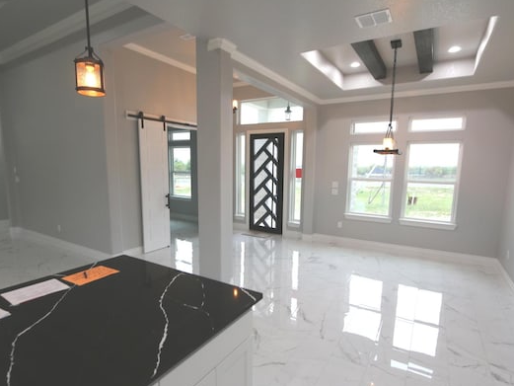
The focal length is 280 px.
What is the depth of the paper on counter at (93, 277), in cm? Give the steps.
Edges: (61, 278), (118, 270)
Physical size ≈ 34.6 cm
Size in pixels = sqrt((118 - 61)^2 + (278 - 270)^2) = 58 px
Distance from the camera = focal length * physical size / size in pixels = 280 * 34.6 / 58 = 167.0 cm
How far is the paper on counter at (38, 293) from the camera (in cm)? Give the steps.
Edges: (6, 300), (63, 282)
Physical size ≈ 31.2 cm
Size in pixels = sqrt((63 - 6)^2 + (300 - 282)^2) = 60 px
Distance from the camera = focal length * physical size / size in pixels = 280 * 31.2 / 60 = 145.6 cm
